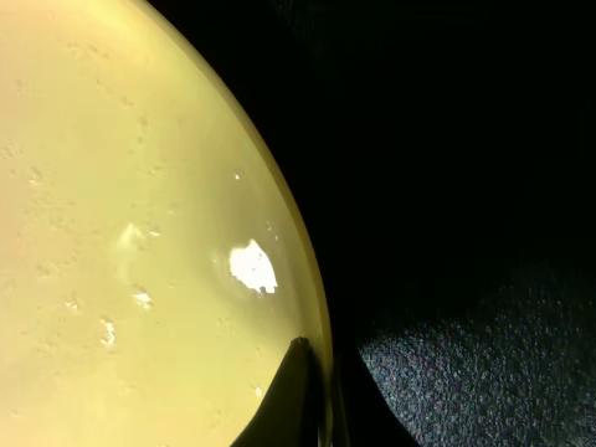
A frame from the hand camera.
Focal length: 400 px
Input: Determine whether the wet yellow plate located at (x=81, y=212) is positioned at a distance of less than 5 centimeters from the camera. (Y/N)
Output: N.
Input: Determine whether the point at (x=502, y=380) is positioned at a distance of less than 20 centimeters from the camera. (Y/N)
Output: Y.
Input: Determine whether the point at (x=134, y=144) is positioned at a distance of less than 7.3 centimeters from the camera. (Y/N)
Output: N.
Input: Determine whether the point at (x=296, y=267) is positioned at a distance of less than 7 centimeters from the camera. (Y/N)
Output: N.
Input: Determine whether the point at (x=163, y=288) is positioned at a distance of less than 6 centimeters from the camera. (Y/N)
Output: N.
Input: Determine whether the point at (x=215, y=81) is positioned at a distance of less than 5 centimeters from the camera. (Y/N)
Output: N.
